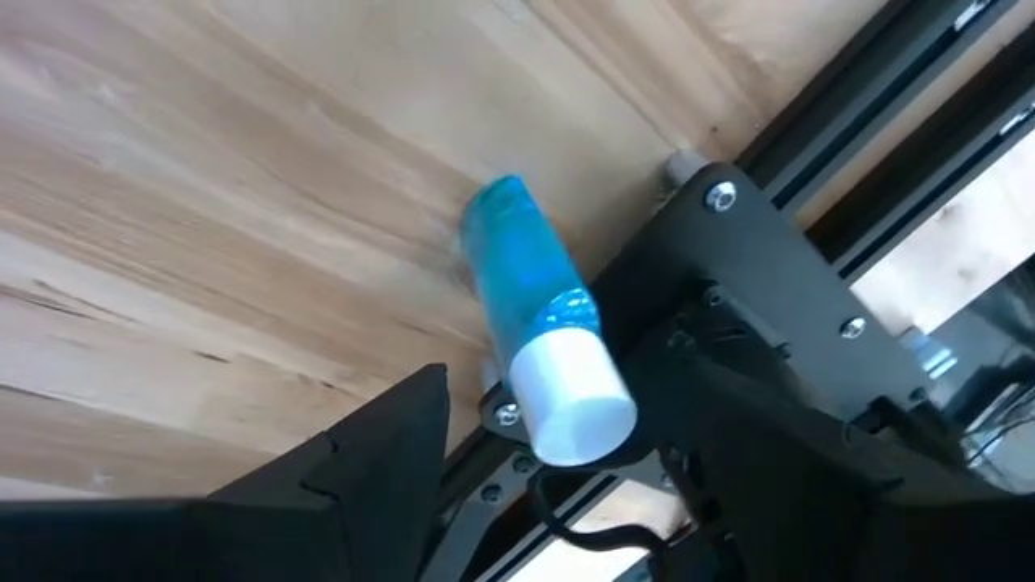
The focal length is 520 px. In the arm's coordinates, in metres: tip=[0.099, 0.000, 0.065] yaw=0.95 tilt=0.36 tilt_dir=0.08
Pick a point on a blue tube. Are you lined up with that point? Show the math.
Blue tube: at (534, 330)
Going straight down, the gripper lands at: (562, 345)
Error right in the picture: about -0.006 m
Error up in the picture: about 0.002 m
Picture right, in the arm's axes = (cos(yaw), sin(yaw)) = (cos(0.95), sin(0.95)) = (0.582, 0.813)
Picture up, in the arm's axes = (-sin(yaw), cos(yaw)) = (-0.813, 0.582)
Move = error right * picture right + error up * picture up = -0.006 * (0.582, 0.813) + 0.002 * (-0.813, 0.582) = (-0.005, -0.004) m
Goal = tip + move = (0.099, 0.000) + (-0.005, -0.004) = (0.094, -0.004) m
Length of the move = sqrt((-0.005)^2 + (-0.004)^2) = 0.006 m
Lined up (within 0.02 m)? 0.006 < 0.02, so yes
